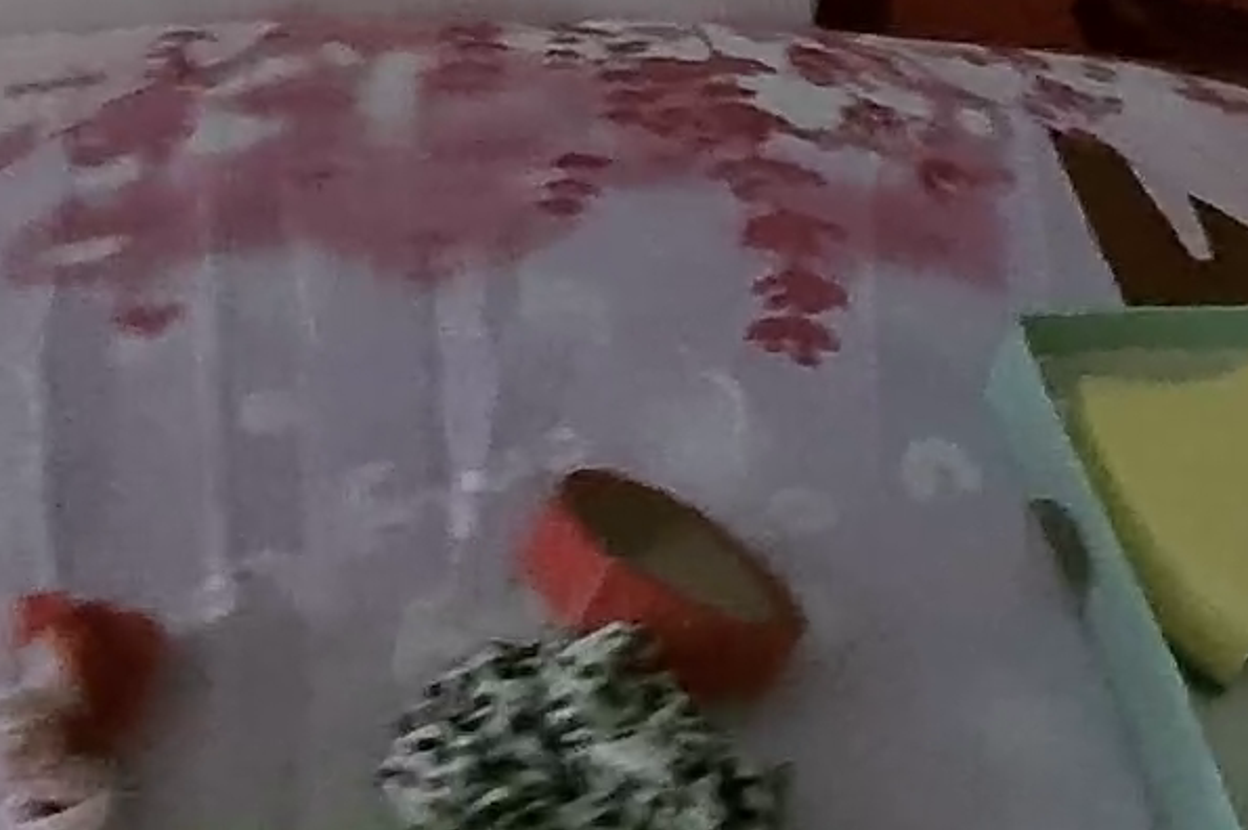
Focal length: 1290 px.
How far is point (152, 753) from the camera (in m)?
0.248
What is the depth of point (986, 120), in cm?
38.2
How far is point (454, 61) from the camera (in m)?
0.394
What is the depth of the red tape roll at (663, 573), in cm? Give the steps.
Real span ≈ 5.7 cm
Edges: (537, 513), (791, 654)
Apparent span = √((791 - 537)² + (654 - 513)²) = 291 px
Distance from the camera = focal length · real span / apparent span = 1290 · 5.7 / 291 = 25.3 cm
